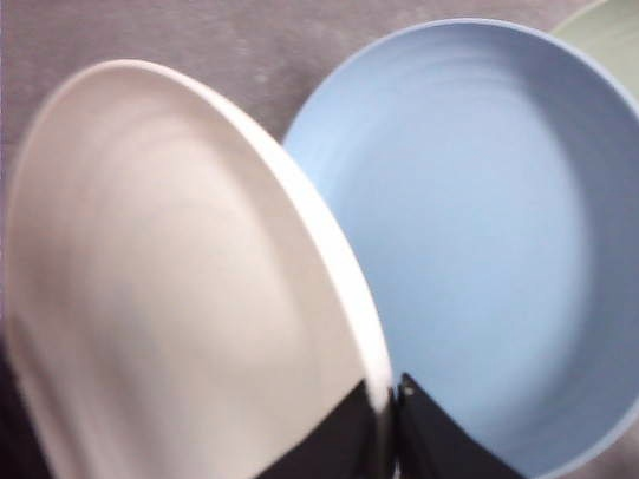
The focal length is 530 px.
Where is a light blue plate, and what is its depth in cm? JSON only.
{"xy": [497, 183], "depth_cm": 23.7}
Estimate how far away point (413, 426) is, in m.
0.102
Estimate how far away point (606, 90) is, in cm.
18.9
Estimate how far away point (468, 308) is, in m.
0.248
